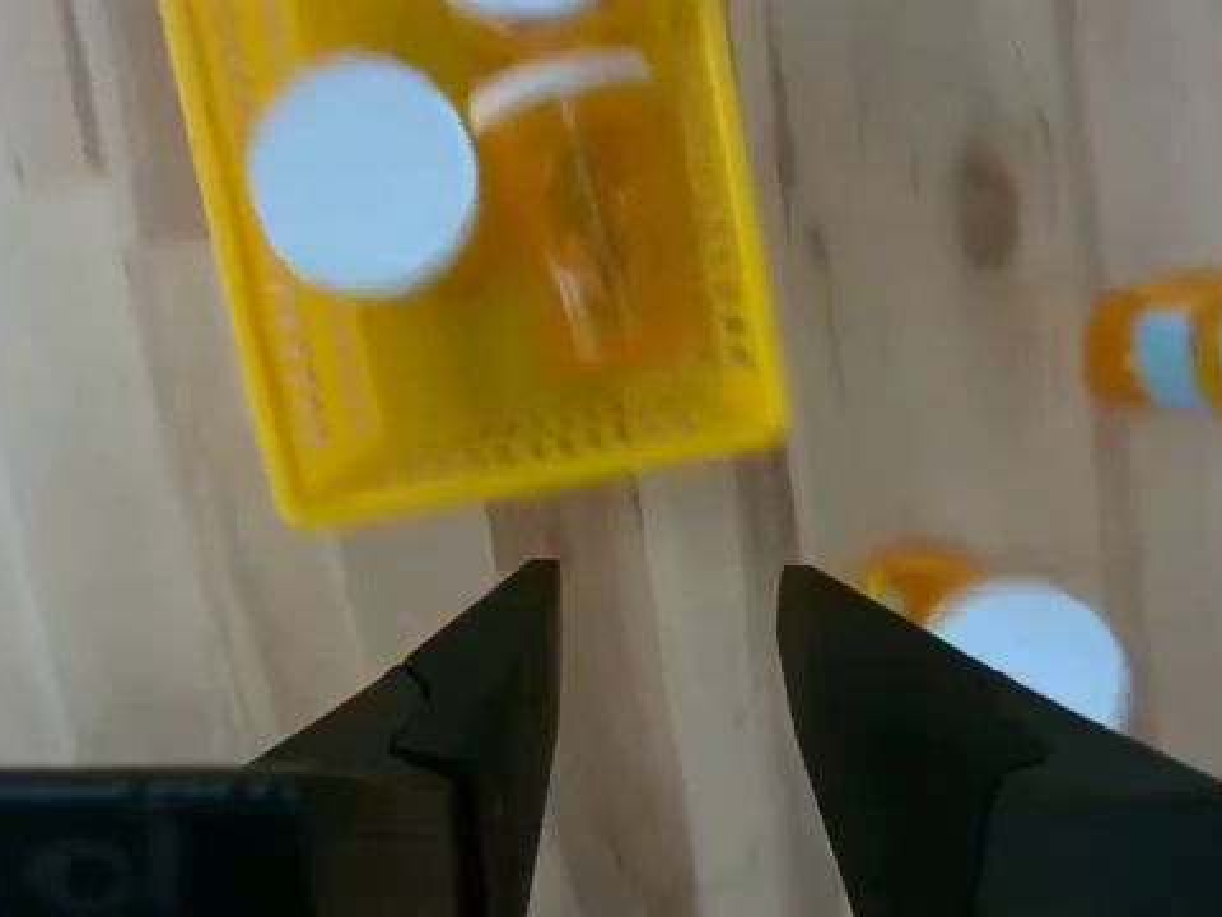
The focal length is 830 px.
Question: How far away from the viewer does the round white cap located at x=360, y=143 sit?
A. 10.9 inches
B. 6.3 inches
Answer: B.

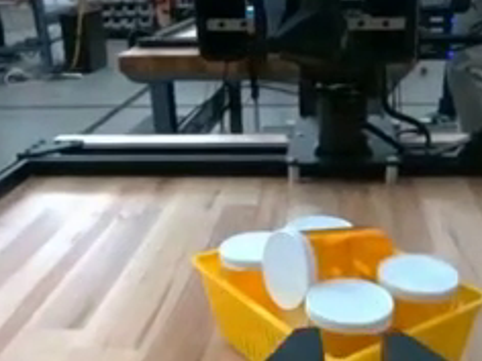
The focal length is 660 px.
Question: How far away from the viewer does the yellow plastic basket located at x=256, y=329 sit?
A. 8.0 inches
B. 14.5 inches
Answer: B.

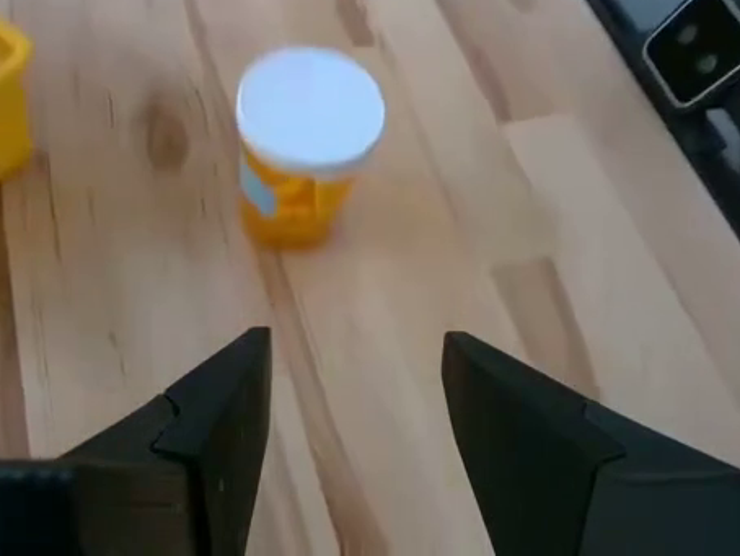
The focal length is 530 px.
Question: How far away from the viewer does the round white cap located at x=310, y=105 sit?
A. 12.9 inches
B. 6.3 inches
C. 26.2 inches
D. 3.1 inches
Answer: B.

